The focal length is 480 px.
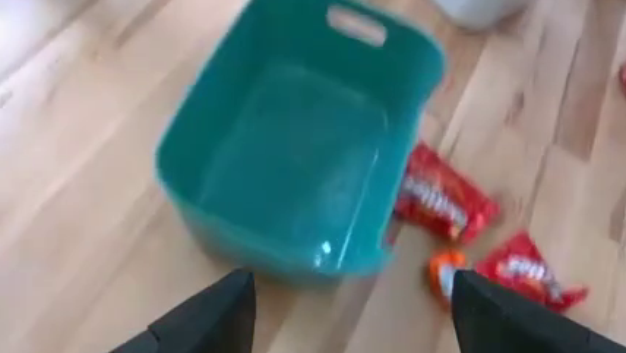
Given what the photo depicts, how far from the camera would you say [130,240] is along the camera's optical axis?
315 millimetres

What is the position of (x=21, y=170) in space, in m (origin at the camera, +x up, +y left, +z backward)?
(0.004, 0.198, -0.322)

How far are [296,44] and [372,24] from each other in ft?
0.21

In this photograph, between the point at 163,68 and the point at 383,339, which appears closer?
the point at 383,339

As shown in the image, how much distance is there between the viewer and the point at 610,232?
0.40 meters

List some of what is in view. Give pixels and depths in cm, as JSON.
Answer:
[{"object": "empty teal bin", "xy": [290, 135], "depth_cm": 37.7}]

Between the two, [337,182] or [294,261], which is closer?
[294,261]

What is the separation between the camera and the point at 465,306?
95 millimetres

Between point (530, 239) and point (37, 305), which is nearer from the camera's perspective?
point (37, 305)

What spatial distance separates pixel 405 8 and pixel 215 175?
0.27 metres

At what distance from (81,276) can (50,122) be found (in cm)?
12.0

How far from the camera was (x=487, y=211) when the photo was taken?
37.6 cm

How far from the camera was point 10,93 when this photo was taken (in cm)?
34.9

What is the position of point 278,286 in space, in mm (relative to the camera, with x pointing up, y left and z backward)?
(-75, 23, -320)

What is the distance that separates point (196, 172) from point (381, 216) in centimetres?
12.8

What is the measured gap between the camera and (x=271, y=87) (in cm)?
39.6

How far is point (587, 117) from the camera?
46.4cm

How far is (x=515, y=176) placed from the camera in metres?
0.41
